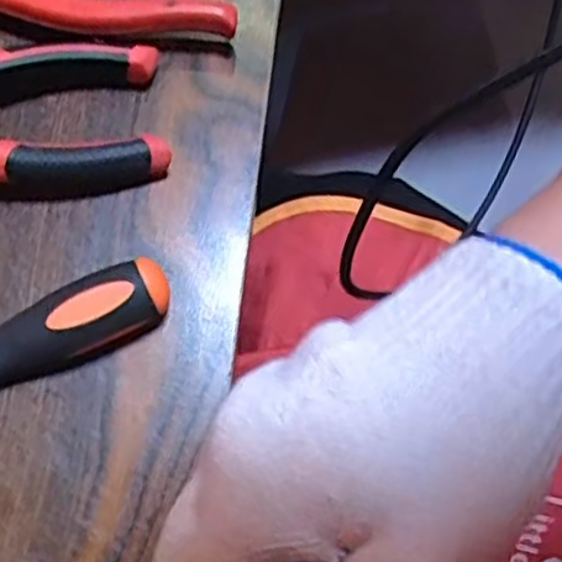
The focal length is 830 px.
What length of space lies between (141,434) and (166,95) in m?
0.144

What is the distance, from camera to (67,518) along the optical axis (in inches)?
12.22

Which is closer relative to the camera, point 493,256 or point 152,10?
point 493,256

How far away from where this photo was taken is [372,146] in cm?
124.2

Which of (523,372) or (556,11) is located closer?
(523,372)

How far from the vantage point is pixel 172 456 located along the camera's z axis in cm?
31.9

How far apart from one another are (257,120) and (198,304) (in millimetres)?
84

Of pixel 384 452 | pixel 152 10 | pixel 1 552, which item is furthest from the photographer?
pixel 152 10

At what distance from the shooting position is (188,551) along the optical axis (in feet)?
0.761

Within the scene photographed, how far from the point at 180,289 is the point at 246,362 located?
262mm

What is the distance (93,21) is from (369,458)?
21.9 cm

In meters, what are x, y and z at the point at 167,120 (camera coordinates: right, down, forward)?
(-0.048, -0.068, 0.354)

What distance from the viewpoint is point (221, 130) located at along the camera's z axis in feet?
1.163

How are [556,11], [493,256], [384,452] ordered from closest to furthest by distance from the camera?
1. [384,452]
2. [493,256]
3. [556,11]

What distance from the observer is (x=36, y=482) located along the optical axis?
31.3 cm

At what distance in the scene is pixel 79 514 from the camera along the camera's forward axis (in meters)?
0.311

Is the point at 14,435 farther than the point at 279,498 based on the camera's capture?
Yes

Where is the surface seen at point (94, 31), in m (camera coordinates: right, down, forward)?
(-0.078, -0.104, 0.345)

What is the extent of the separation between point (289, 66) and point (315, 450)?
0.893 meters

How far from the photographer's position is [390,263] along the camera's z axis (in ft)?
1.992

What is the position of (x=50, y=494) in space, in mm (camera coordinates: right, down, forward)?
(-89, 82, 312)

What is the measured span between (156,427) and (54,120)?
13.8 cm

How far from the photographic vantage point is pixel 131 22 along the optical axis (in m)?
0.341
